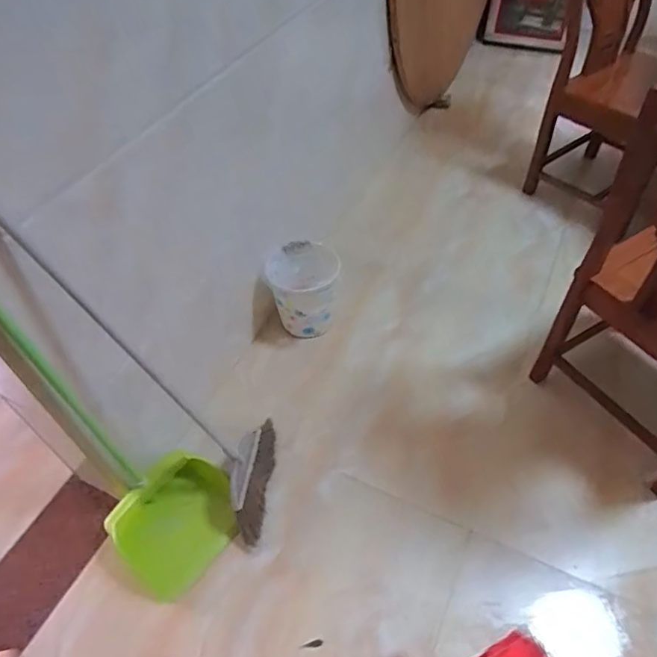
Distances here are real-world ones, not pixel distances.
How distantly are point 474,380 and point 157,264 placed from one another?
926mm

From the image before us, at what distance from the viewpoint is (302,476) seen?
53.52 inches

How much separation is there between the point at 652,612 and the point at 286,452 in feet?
2.979

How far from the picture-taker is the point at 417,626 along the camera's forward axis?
3.625 ft

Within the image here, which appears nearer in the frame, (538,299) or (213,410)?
(213,410)

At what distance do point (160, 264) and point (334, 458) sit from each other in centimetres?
67.8

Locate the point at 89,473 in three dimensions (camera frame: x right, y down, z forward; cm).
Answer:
(-62.5, 38.0, 132.2)

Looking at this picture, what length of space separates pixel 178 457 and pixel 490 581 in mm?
801

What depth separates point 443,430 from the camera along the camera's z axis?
1.432 m

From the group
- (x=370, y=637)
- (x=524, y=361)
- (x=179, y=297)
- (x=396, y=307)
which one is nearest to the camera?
(x=370, y=637)

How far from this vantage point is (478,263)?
6.193ft

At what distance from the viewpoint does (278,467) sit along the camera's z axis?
4.496 ft

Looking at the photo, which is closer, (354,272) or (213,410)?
(213,410)

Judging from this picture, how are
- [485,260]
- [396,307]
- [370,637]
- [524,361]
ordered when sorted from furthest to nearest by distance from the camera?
[485,260] → [396,307] → [524,361] → [370,637]

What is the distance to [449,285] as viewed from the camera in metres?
1.820

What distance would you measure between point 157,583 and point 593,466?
1137 mm

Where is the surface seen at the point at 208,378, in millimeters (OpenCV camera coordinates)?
(-341, 144, 1449)

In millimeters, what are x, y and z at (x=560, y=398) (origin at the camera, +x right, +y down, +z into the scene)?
(660, 200, 1469)

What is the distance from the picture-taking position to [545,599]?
3.642 ft

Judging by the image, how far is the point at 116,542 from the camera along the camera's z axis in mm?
1199

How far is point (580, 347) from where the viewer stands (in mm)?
1495

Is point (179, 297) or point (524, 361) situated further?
point (524, 361)

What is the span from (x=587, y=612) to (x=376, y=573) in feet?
1.492
